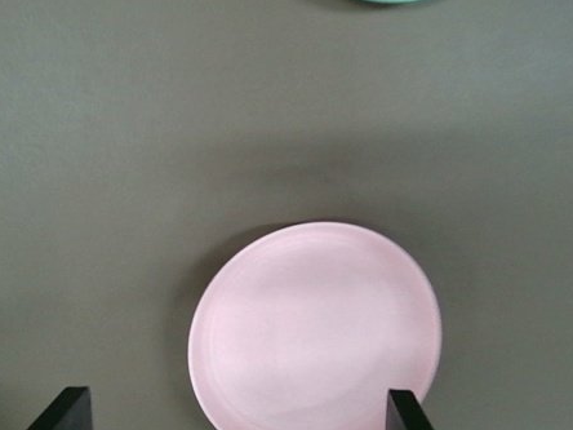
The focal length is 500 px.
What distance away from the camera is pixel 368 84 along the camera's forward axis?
0.380 meters

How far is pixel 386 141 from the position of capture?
1.281ft

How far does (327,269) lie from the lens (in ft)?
1.275

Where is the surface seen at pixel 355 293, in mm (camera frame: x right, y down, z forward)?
(54, 63, 397)

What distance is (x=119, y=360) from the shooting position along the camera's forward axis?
0.375 metres

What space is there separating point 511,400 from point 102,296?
0.370m

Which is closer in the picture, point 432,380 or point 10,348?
point 10,348

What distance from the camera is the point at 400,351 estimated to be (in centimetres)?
40.8

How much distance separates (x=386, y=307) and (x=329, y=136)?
5.66 inches

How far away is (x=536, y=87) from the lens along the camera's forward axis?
408 millimetres

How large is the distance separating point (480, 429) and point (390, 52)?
0.340 metres

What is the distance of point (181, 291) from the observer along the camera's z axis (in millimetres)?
377

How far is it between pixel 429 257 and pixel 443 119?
0.111 meters

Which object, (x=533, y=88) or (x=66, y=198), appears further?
(x=533, y=88)

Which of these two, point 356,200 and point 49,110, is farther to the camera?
point 356,200

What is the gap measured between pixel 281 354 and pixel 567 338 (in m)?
0.265

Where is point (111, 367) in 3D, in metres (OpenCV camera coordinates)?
(-0.134, 0.117, 0.374)

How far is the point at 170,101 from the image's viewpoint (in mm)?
353

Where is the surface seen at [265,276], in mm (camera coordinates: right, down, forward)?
(-16, 47, 380)

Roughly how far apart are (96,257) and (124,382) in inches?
4.00

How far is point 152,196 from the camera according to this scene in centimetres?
36.1

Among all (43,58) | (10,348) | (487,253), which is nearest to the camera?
(43,58)

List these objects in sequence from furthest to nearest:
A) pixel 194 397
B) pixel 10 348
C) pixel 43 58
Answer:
pixel 194 397 > pixel 10 348 > pixel 43 58
